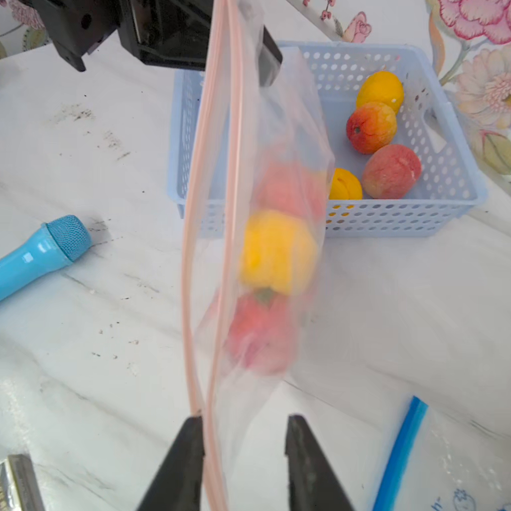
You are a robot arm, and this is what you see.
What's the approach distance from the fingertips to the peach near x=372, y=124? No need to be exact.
16 in more.
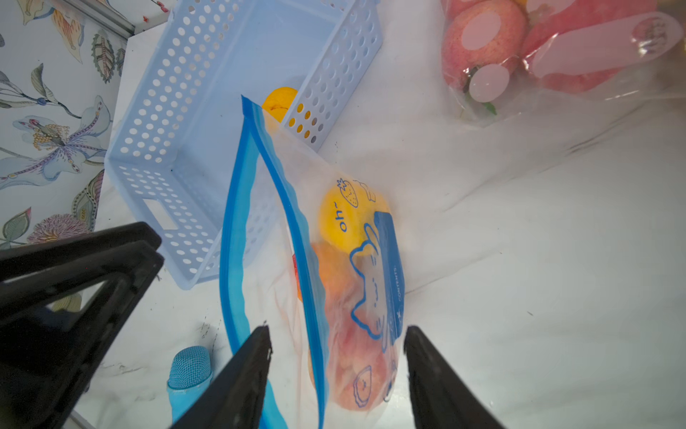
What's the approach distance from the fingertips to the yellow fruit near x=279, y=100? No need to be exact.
8 in more.
